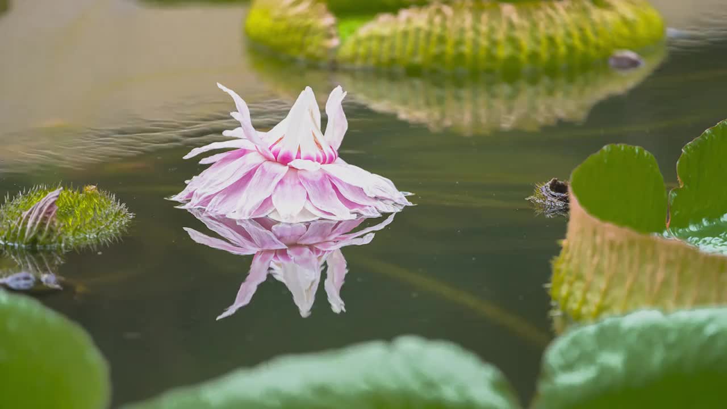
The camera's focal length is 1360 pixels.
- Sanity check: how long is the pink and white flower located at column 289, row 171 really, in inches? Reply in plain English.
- The longest side of the pink and white flower located at column 289, row 171 is approximately 9.5 inches.
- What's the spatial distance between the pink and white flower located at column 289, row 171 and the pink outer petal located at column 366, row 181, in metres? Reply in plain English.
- The distance separating the pink and white flower located at column 289, row 171 and the pink outer petal located at column 366, row 181 is roughly 0.090 metres.
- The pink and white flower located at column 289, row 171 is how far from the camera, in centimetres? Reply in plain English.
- From the viewpoint of this photo, the pink and white flower located at column 289, row 171 is 145.7 centimetres away.
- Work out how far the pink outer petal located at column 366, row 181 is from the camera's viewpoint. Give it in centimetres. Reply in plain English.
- The pink outer petal located at column 366, row 181 is at a depth of 149.4 centimetres.
